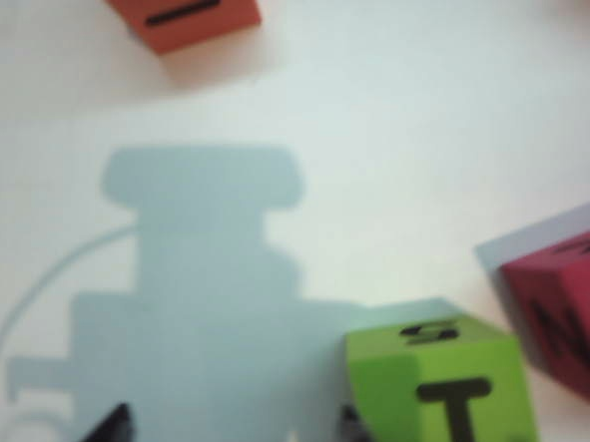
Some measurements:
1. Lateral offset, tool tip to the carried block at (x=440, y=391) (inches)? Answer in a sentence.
The arm's lateral step to align the jaws with the carried block at (x=440, y=391) is 2.2 inches to the right.
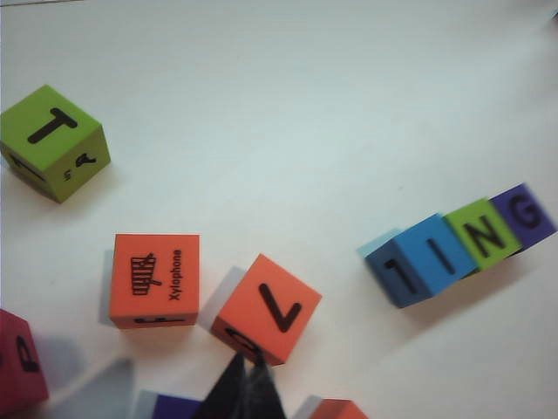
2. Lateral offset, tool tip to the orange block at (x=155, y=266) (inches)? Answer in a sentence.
The arm's lateral step to align the jaws with the orange block at (x=155, y=266) is 2.9 inches to the left.
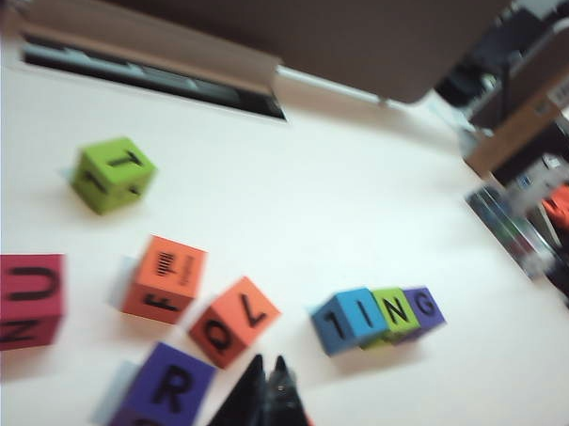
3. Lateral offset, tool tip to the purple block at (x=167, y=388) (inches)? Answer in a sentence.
The arm's lateral step to align the jaws with the purple block at (x=167, y=388) is 3.6 inches to the left.
